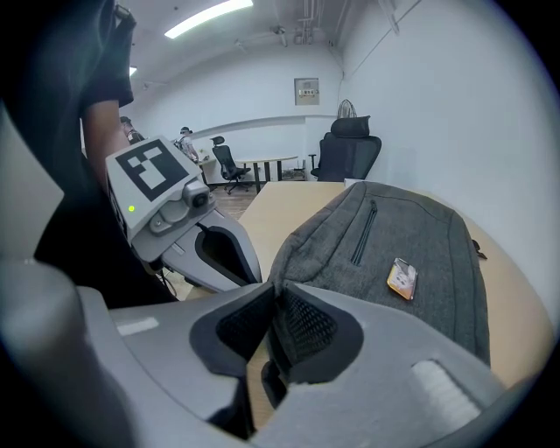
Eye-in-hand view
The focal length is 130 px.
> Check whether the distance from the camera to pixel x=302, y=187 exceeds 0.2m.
Yes.
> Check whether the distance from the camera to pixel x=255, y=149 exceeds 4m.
No.
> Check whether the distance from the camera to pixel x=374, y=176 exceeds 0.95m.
Yes.
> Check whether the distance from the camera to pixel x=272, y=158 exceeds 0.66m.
Yes.
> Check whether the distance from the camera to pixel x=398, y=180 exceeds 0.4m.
Yes.
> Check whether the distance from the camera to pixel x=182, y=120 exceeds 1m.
Yes.
